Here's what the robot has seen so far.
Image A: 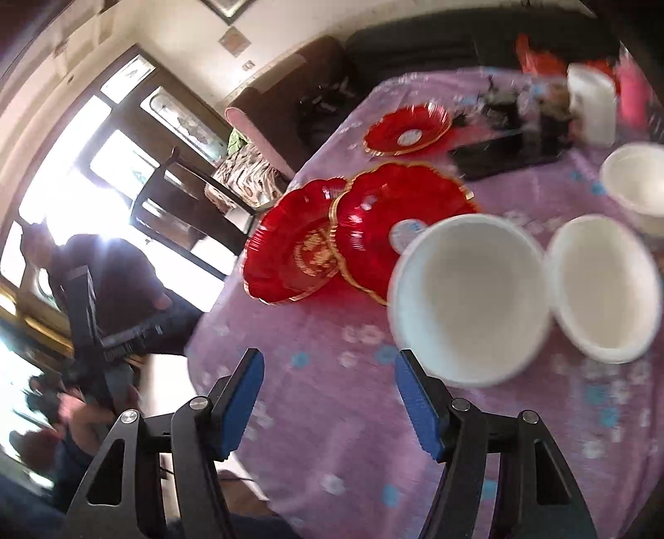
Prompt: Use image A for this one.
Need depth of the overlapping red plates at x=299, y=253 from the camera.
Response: 35.9 cm

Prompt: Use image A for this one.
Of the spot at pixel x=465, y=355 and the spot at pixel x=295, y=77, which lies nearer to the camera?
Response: The spot at pixel x=465, y=355

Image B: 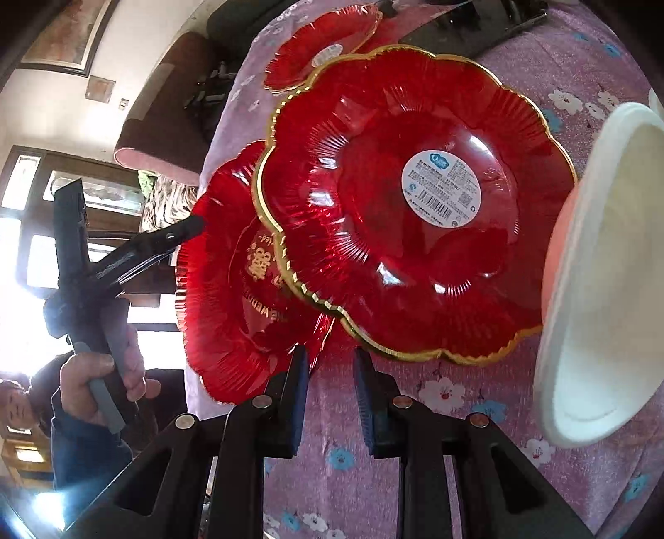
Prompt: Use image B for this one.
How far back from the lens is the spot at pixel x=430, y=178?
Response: 14.2 cm

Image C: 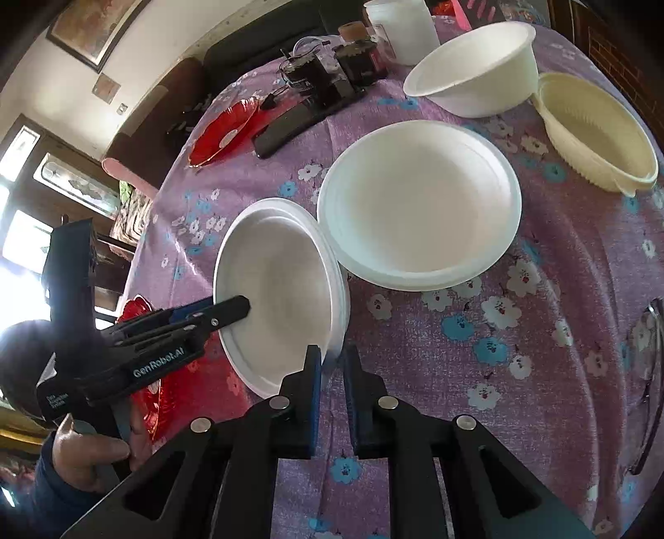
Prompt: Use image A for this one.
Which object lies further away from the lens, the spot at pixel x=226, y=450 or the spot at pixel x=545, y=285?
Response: The spot at pixel x=545, y=285

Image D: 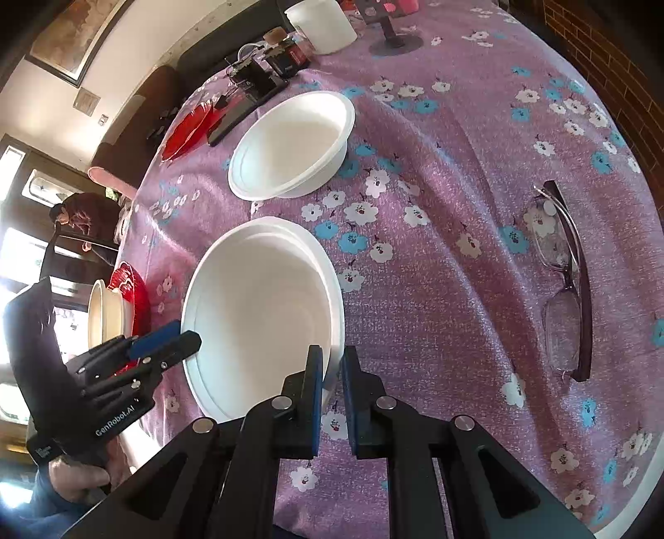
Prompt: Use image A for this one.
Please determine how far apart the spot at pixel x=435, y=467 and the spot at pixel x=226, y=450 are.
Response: 19.1 cm

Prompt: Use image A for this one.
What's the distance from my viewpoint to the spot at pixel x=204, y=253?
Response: 245.7 cm

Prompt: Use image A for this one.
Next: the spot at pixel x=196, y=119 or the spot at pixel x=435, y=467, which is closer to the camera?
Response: The spot at pixel x=435, y=467

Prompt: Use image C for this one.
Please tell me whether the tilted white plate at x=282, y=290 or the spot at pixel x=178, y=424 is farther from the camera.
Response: The spot at pixel x=178, y=424

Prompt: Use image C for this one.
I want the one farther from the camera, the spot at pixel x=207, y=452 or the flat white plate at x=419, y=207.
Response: The flat white plate at x=419, y=207

